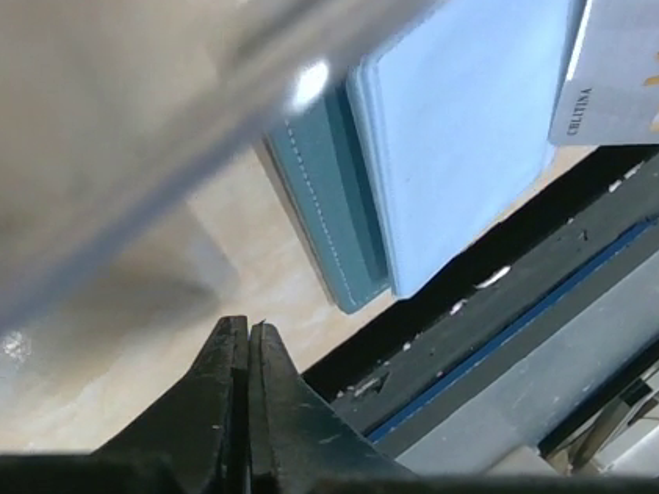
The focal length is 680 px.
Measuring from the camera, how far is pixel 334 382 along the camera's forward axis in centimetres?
24.6

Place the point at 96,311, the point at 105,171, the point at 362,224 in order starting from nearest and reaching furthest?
the point at 105,171
the point at 96,311
the point at 362,224

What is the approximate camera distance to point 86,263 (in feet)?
0.38

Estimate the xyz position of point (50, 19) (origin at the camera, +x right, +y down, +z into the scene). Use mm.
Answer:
(-35, -28, 81)

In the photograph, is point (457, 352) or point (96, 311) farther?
point (457, 352)

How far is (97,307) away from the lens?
0.13 meters

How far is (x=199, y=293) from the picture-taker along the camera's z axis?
144 mm

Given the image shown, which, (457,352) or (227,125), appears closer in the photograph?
(227,125)

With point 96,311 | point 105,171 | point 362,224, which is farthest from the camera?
point 362,224

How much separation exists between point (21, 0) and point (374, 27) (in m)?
0.06

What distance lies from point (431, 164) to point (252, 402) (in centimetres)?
6.7

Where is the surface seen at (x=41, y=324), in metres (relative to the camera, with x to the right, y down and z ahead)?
(-0.053, 0.014, 0.118)

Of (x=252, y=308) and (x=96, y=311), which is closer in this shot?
(x=96, y=311)

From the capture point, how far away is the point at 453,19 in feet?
0.37

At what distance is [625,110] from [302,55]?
0.09 metres

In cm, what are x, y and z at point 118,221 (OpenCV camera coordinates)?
(-3.6, -0.4, 11.3)

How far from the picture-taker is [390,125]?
0.396 ft

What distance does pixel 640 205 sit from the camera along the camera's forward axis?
30.8 centimetres

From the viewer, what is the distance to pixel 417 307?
0.25 metres

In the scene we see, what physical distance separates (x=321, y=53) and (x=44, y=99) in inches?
1.79

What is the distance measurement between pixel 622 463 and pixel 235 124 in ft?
3.29

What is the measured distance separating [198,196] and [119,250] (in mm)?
17

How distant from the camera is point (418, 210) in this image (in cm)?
15.2
